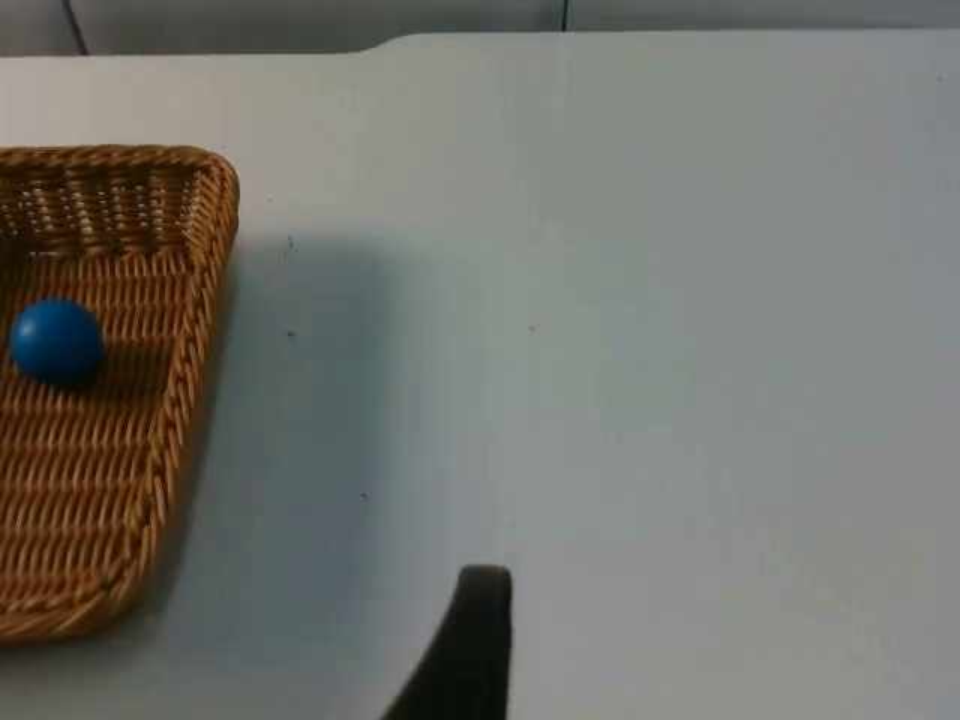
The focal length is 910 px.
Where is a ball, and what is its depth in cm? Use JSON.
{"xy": [59, 339], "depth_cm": 46.6}
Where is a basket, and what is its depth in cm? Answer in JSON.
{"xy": [203, 332], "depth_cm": 44.6}
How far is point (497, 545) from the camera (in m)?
0.435
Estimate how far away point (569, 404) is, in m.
0.490
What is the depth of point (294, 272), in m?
0.562
